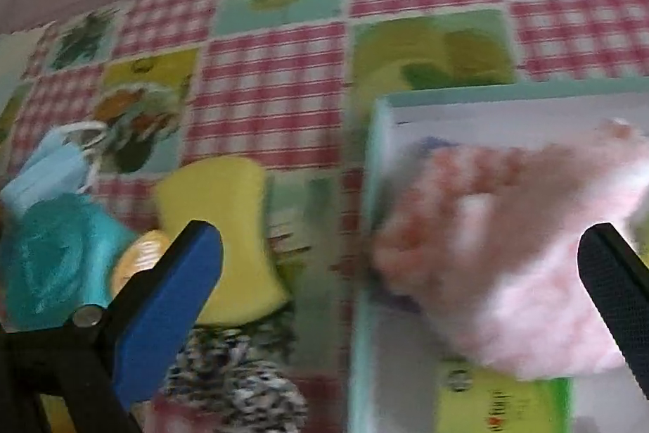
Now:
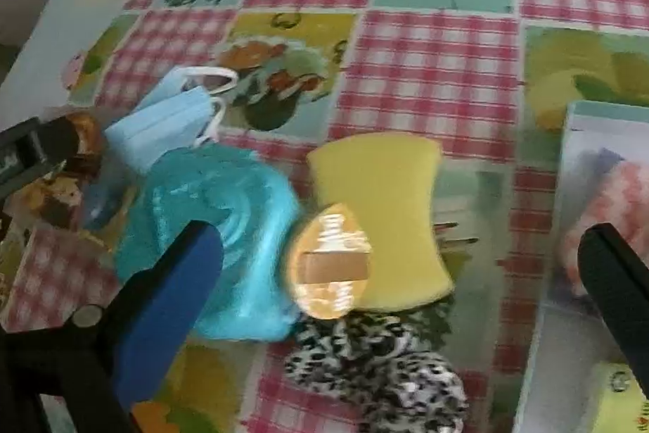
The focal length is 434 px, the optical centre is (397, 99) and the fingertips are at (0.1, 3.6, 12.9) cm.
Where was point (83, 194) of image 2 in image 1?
out of view
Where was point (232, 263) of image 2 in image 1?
[71, 293]
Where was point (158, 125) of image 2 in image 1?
[38, 183]
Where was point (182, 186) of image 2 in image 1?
[40, 233]
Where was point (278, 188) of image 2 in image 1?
[102, 223]
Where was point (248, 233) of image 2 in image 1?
[81, 266]
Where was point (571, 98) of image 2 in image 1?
[390, 91]
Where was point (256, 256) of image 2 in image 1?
[87, 285]
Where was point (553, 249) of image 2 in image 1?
[362, 249]
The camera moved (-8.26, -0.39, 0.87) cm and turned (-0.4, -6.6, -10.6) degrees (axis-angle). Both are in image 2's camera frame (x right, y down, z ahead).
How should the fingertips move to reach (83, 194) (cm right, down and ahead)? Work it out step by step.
Match in image 1: out of view, so can't triangulate
Depth by eye ≈ 21.6 cm
Right of the camera ≈ -19.8 cm
Down from the camera ≈ 6.0 cm
Offset = (right, down, depth) - fingertips = (-19.8, 6.0, 21.6) - (0.1, 3.6, 12.9) = (-19.9, 2.4, 8.7) cm
Between the fingers? no
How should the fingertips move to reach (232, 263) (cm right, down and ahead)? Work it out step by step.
Match in image 1: (71, 293)
Lens distortion: too large to triangulate
Depth by eye ≈ 15.6 cm
Right of the camera ≈ -6.6 cm
Down from the camera ≈ 6.6 cm
Offset = (right, down, depth) - fingertips = (-6.6, 6.6, 15.6) - (0.1, 3.6, 12.9) = (-6.7, 3.0, 2.7) cm
Between the fingers? no
